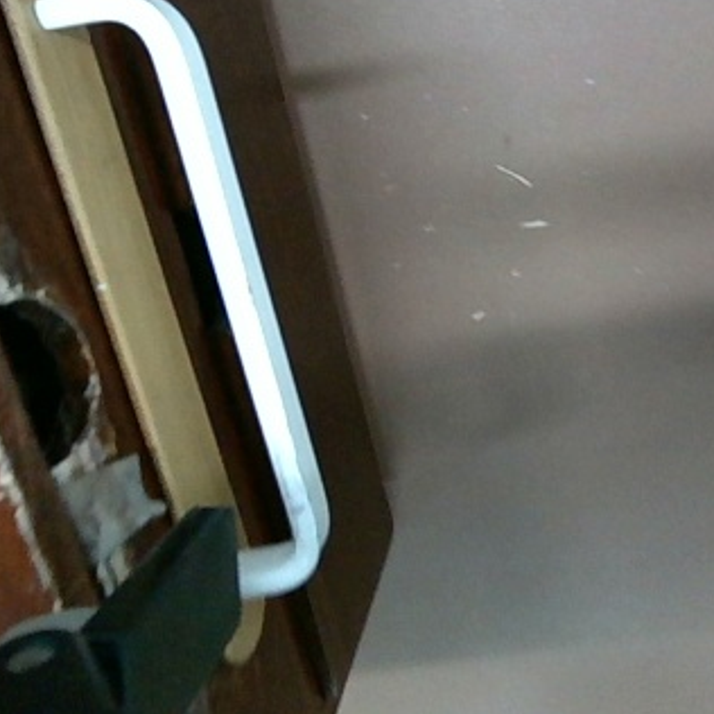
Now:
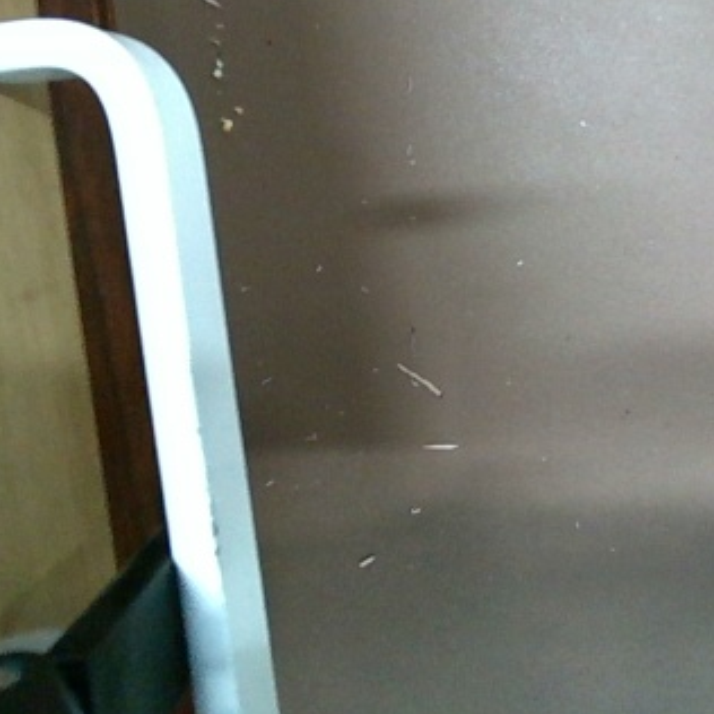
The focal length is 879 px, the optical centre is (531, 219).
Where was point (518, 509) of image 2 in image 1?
[591, 262]
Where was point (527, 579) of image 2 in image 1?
[599, 312]
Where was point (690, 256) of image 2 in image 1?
out of view
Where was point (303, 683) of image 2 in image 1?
[431, 408]
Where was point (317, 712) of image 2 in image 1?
[443, 427]
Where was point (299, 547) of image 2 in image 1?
[422, 310]
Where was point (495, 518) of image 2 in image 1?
[575, 271]
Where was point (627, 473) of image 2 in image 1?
[671, 228]
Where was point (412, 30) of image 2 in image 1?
out of view
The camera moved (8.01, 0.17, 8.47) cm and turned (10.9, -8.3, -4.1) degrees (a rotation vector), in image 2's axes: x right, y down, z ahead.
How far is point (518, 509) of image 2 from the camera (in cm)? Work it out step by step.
In image 1: (591, 262)
Lens distortion: small
With the camera's turn undone = (591, 262) rotated by (-10.9, 8.3, 4.1) degrees = (715, 445)
Disparity in x = 715 − 518 = 197 px
Pixels from centre = 715 − 531 = 184 px
Depth = (focal length × move right − pixels from centre × move ahead) / disparity = (879 × 8.01 − 184 × 8.47) / 197 = (7040.79 − 1558.48) / 197 = 5482.31 / 197 = 27.8 cm
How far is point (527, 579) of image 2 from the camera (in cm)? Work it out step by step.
In image 1: (599, 312)
Lens distortion: small
With the camera's turn undone = (599, 312) rotated by (-10.9, 8.3, 4.1) degrees = (722, 501)
Disparity in x = 722 − 527 = 195 px
Pixels from centre = 722 − 531 = 191 px
Depth = (focal length × move right − pixels from centre × move ahead) / disparity = (879 × 8.01 − 191 × 8.47) / 195 = (7040.79 − 1617.77) / 195 = 5423.02 / 195 = 27.8 cm
